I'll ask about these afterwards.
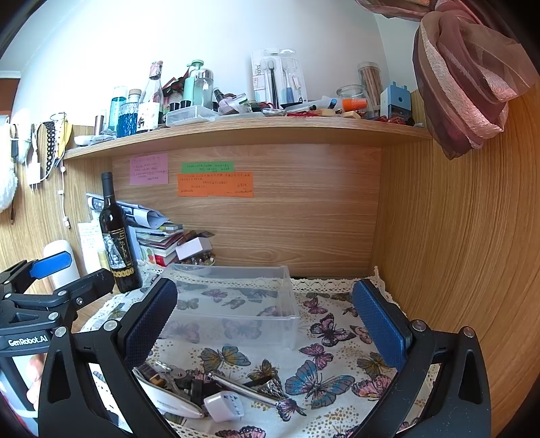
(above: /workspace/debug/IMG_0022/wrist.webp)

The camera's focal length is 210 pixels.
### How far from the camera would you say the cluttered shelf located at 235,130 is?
Estimated at 27.1 cm.

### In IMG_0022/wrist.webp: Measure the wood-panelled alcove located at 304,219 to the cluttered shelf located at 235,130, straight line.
It's about 29.8 cm.

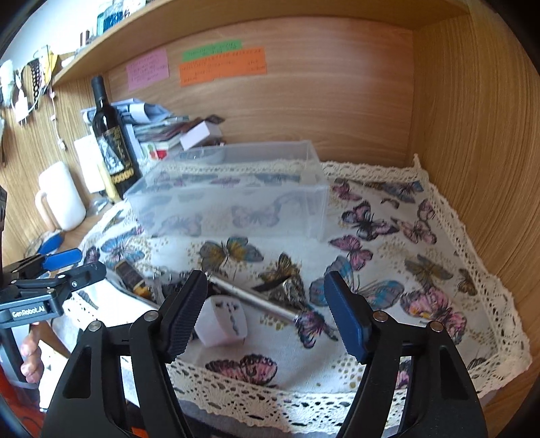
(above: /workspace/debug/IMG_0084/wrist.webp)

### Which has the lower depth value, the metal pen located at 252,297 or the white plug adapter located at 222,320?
The white plug adapter is closer.

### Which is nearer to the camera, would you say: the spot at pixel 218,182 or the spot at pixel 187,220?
The closer one is the spot at pixel 187,220.

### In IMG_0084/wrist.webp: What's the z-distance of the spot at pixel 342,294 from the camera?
Maybe 8.8 cm.

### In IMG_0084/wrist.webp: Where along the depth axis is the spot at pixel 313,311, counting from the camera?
It's roughly 17.6 cm from the lens.

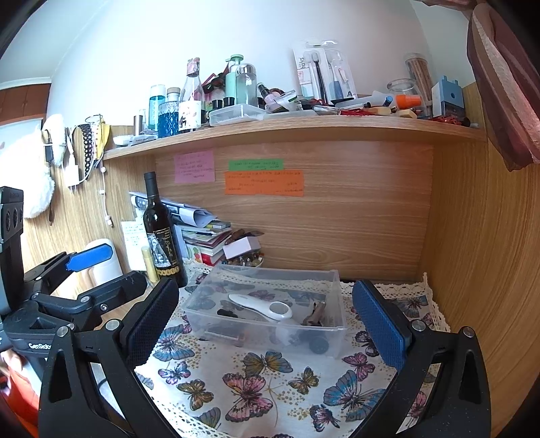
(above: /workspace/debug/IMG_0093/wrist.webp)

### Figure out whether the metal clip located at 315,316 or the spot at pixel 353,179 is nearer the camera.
The metal clip located at 315,316, by the look of it.

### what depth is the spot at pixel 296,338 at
It's roughly 26.8 cm from the lens.

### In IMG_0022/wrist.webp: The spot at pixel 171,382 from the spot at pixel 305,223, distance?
Roughly 44.1 cm.

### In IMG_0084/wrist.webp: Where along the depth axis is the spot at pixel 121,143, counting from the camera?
Around 32.3 cm.

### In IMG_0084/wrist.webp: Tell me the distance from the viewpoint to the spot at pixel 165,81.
The depth is 38.4 cm.

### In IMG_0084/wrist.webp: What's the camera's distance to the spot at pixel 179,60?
The depth is 34.4 cm.

